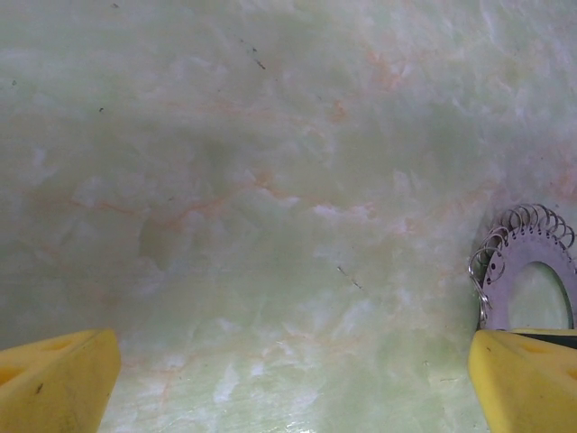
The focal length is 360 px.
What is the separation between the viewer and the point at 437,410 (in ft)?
0.64

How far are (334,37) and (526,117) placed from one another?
195mm

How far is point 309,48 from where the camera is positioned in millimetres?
194

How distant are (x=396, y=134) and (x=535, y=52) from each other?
0.21m

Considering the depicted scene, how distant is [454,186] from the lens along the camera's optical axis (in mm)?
234

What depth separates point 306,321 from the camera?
0.17 meters

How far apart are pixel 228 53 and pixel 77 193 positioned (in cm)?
9.4

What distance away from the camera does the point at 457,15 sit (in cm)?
26.8

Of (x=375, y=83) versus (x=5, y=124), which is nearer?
(x=5, y=124)

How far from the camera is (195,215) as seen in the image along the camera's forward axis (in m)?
0.15

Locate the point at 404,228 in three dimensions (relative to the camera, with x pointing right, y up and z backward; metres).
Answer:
(0.067, -0.007, -0.206)

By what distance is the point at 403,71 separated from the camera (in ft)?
0.75

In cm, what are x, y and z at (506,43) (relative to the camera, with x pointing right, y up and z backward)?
(18.4, 14.6, -29.6)

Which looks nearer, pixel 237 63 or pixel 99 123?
pixel 99 123

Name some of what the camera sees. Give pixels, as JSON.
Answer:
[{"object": "keyring", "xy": [527, 270]}]

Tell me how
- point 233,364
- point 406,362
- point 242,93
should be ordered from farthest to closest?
point 406,362 → point 242,93 → point 233,364

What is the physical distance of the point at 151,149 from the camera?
0.15 m

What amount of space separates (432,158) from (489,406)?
0.557ft
